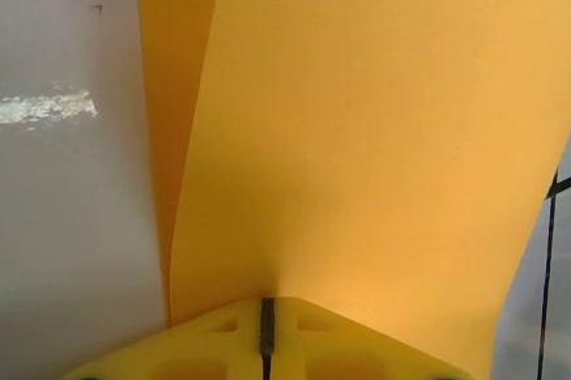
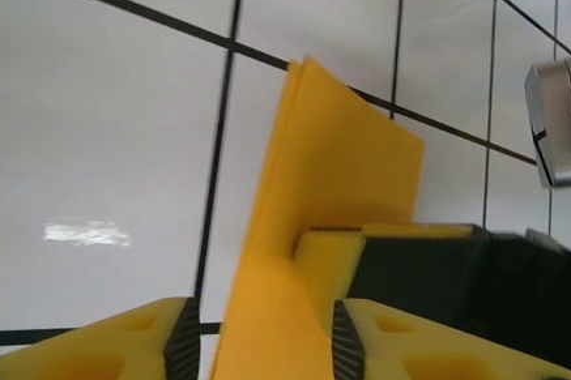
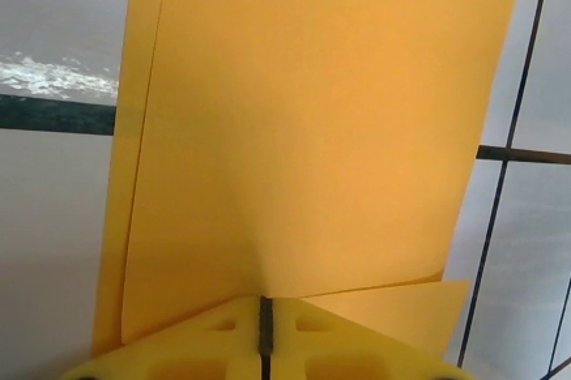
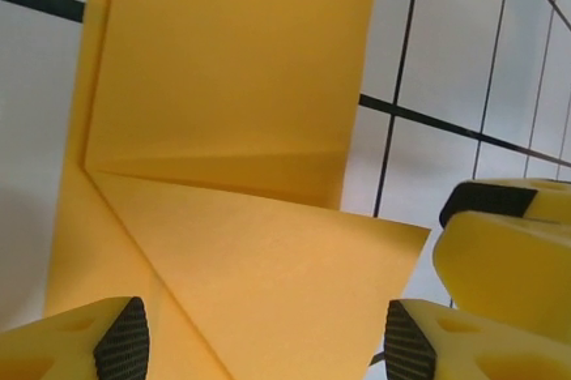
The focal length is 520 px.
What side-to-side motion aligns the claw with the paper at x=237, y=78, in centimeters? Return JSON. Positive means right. {"right_cm": -0.7}
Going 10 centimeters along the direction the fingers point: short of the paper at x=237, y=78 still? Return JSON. {"value": false}
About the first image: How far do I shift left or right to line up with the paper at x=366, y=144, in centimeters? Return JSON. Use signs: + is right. {"right_cm": 1.8}
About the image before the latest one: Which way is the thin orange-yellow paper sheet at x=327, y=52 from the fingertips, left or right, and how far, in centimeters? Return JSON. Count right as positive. {"right_cm": 1.1}
